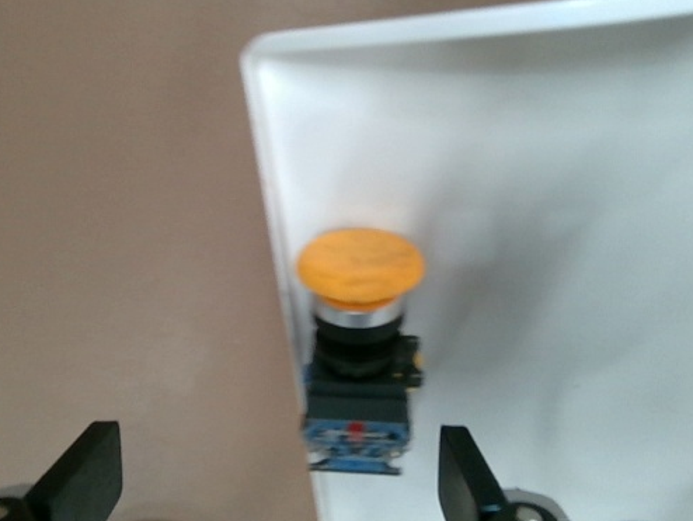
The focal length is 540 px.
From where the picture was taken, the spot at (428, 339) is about nineteen centimetres away.
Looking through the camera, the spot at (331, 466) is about nineteen centimetres away.
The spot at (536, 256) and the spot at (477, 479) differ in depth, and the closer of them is the spot at (477, 479).
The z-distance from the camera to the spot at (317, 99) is fifteen centimetres.
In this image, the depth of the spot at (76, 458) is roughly thirteen centimetres.
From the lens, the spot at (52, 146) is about thirty-nine centimetres away.
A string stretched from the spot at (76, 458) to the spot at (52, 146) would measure thirty-three centimetres.
